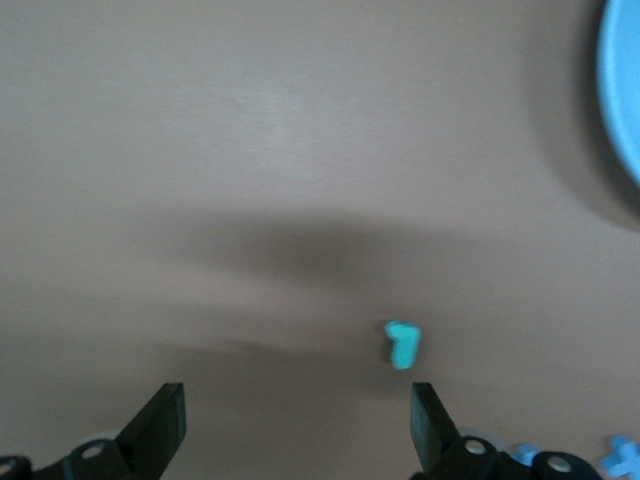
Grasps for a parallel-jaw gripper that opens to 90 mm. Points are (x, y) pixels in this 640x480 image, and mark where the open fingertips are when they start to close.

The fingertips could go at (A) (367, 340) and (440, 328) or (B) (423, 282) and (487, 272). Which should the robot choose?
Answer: A

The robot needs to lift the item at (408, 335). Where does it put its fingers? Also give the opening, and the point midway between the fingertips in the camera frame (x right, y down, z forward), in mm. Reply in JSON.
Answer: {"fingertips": [[391, 296], [415, 381]], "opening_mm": 54, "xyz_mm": [46, 55, 223]}

